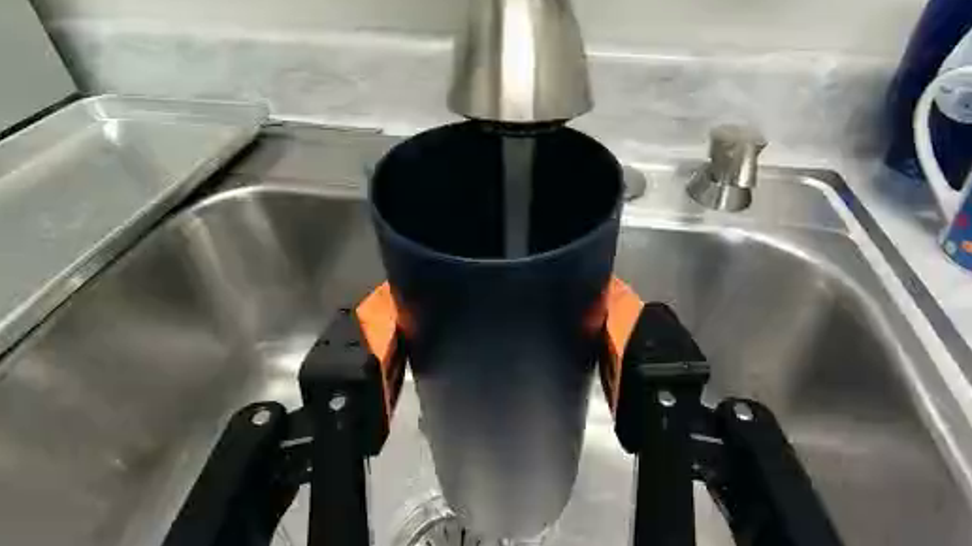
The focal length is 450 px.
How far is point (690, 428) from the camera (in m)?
0.117
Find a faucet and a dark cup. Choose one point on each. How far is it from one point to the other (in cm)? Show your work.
Faucet: pixel (726, 179), depth ≈ 37.0 cm
Dark cup: pixel (503, 330), depth ≈ 12.5 cm
Offset in the image plane ≈ 19.7 cm
Depth offset = 37.0 - 12.5 = 24.5 cm
Straight-line distance = √(offset in the image plane² + depth offset²) = √(19.7² + 24.5²) = 31.4 cm
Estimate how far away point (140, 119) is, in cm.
49.8
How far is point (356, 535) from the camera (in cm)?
9.2
